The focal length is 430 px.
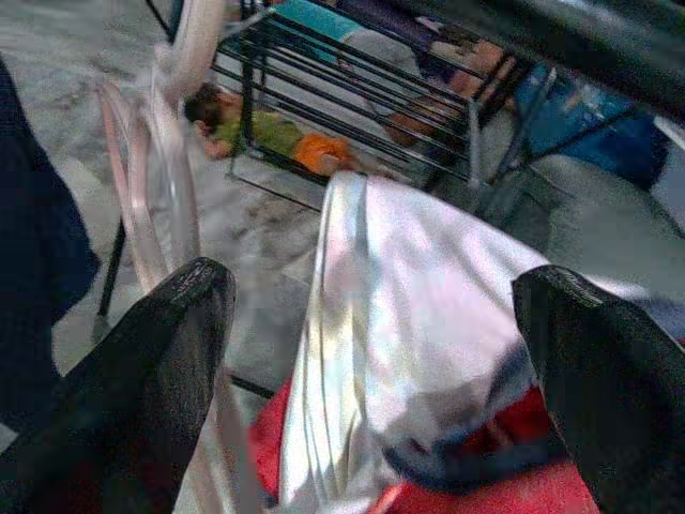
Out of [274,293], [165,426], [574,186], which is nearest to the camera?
[165,426]

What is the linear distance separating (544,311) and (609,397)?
0.026 meters

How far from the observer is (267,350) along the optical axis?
0.879 metres

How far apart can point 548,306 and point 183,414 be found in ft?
0.241

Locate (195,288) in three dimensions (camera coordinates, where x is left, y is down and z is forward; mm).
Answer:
(29, 7, 83)

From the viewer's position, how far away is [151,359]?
2.51 inches

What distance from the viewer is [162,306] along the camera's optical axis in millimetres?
75

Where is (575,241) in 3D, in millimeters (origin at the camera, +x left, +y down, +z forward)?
(-336, -15, 625)

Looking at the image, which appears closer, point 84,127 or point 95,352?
point 95,352

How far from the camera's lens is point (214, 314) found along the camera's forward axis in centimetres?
8.8

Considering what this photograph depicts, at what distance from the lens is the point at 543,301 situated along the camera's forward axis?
0.302ft

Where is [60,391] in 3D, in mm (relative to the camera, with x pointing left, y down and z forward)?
(40, 20, 61)

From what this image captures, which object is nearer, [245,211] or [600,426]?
[600,426]

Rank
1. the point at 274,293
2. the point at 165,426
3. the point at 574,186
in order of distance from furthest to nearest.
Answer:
the point at 274,293 > the point at 574,186 > the point at 165,426

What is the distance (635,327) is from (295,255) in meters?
1.013

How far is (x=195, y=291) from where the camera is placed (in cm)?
8.2

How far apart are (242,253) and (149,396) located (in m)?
0.976

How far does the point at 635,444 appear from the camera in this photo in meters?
0.063

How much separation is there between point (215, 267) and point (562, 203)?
0.718 metres

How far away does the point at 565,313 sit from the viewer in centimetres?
8.3

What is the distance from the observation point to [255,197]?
1151 mm

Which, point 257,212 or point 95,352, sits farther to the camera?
point 257,212

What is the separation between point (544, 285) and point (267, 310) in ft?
2.897
